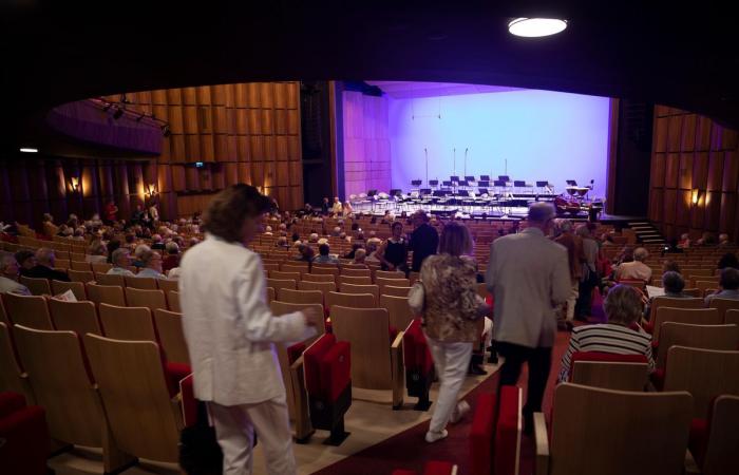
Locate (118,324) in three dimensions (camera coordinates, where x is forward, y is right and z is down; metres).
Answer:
(3.67, -1.84, 0.64)

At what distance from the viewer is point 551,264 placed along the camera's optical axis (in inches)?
115

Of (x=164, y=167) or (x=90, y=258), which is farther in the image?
(x=164, y=167)

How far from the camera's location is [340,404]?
3107 millimetres

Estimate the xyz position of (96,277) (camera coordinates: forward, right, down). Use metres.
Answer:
(5.76, -3.14, 0.46)

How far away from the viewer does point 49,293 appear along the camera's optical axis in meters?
4.96

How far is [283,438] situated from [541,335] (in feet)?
5.42

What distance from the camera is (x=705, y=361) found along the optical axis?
8.43 ft

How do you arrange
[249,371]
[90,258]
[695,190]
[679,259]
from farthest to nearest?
[695,190]
[679,259]
[90,258]
[249,371]

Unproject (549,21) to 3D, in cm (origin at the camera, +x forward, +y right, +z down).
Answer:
(445, 160, -192)

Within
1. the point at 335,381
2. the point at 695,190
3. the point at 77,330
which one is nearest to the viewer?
the point at 335,381

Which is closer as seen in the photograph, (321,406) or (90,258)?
(321,406)

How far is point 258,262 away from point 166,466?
171 centimetres

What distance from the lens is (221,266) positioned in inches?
72.4

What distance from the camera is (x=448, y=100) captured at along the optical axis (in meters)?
25.6

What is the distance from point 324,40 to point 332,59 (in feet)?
3.09

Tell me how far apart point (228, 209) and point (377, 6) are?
2.56m

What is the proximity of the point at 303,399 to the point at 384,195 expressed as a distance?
21191 millimetres

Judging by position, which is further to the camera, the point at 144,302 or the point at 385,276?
the point at 385,276

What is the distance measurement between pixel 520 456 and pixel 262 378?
68.1 inches

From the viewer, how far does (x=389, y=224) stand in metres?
15.3

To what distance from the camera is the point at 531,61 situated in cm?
621

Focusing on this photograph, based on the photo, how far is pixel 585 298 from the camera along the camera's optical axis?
6.70m
